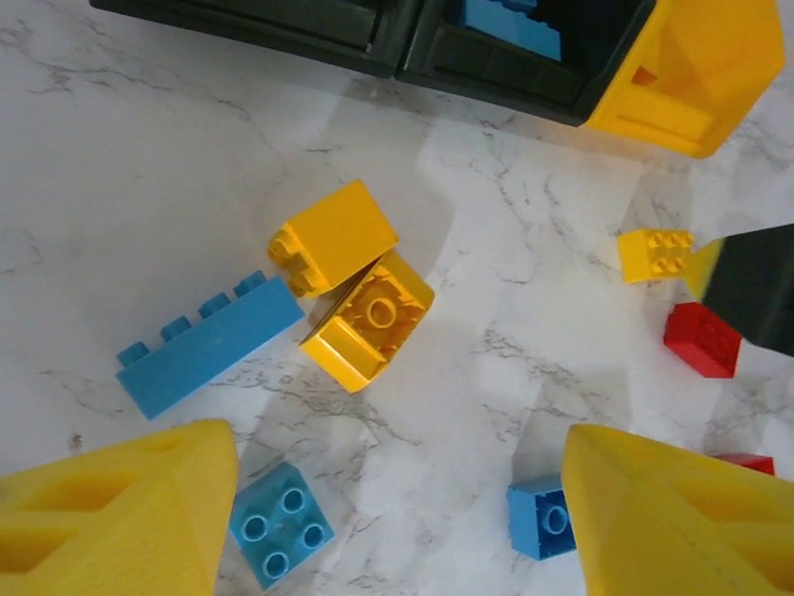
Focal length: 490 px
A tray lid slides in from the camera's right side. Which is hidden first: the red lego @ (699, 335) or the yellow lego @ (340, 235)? the red lego
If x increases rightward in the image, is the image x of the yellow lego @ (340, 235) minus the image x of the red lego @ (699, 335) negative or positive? negative
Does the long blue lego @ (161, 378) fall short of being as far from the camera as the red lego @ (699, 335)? yes
